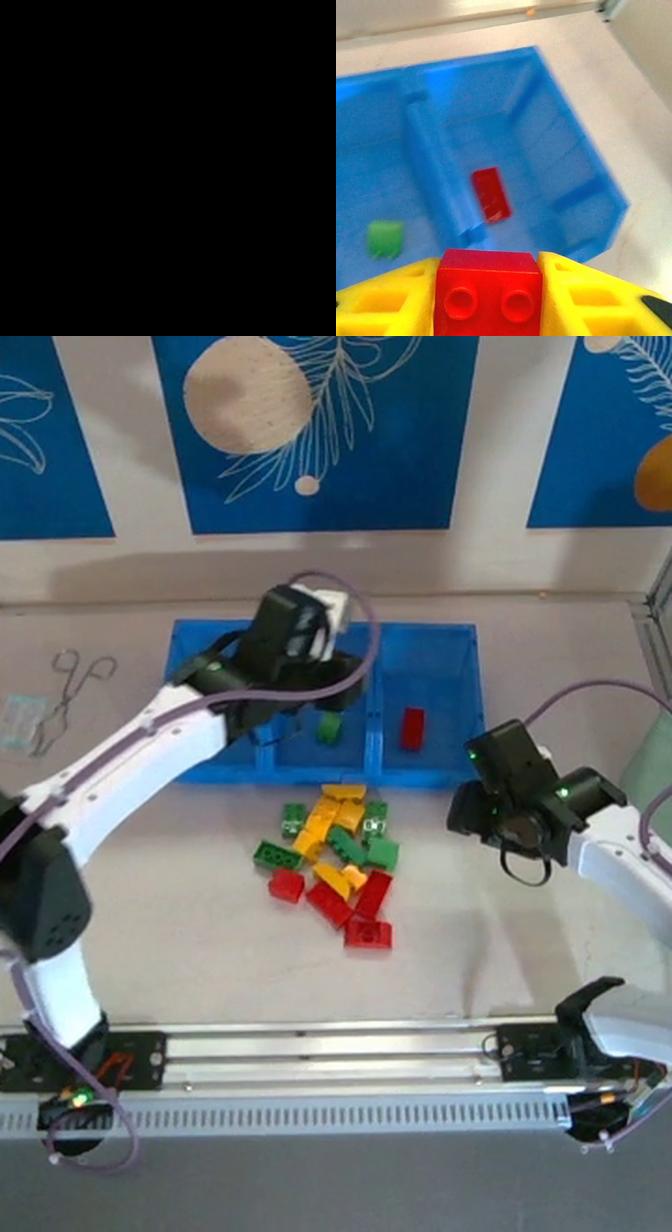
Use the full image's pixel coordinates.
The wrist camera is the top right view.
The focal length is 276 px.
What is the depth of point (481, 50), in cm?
44.6
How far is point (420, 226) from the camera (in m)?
0.312
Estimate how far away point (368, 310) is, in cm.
6.6
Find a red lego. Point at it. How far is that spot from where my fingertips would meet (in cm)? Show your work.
Where the fingertips would meet: at (487, 270), depth ≈ 9.4 cm
Red lego: at (490, 195), depth ≈ 32.4 cm
Forward = object depth − fingertip depth = 32.4 − 9.4 = 23.0 cm
Right of the fingertips ≈ 0.7 cm
Down from the fingertips ≈ -0.2 cm
Total distance = √(forward² + right² + down²) = √(23.0² + 0.7² + (-0.2)²) = 23.0 cm
